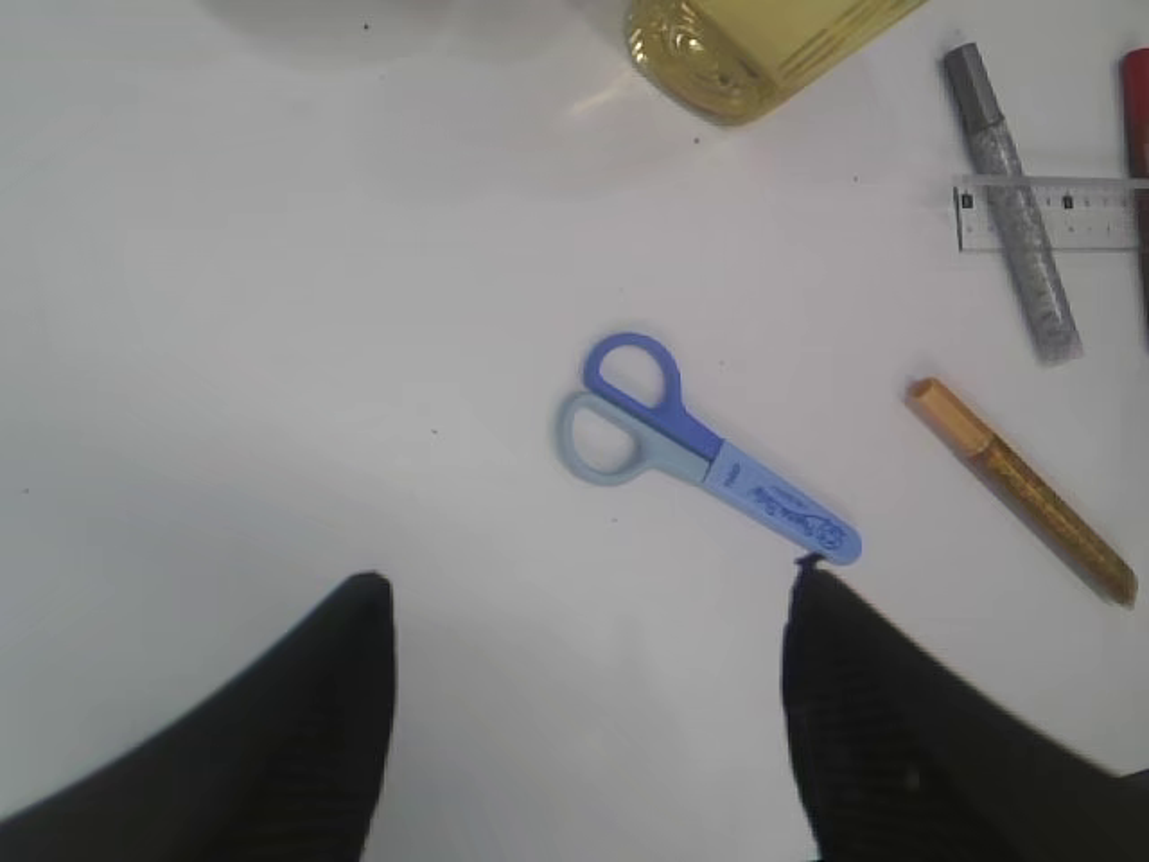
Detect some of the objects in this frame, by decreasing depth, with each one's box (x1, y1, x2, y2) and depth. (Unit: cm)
1. clear plastic ruler: [953, 176, 1149, 251]; 35.1 cm
2. silver glitter pen: [944, 43, 1083, 365]; 34.3 cm
3. gold glitter pen: [908, 379, 1138, 607]; 32.8 cm
4. blue scissors: [558, 332, 862, 564]; 29.6 cm
5. yellow bottle: [628, 0, 926, 124]; 28.7 cm

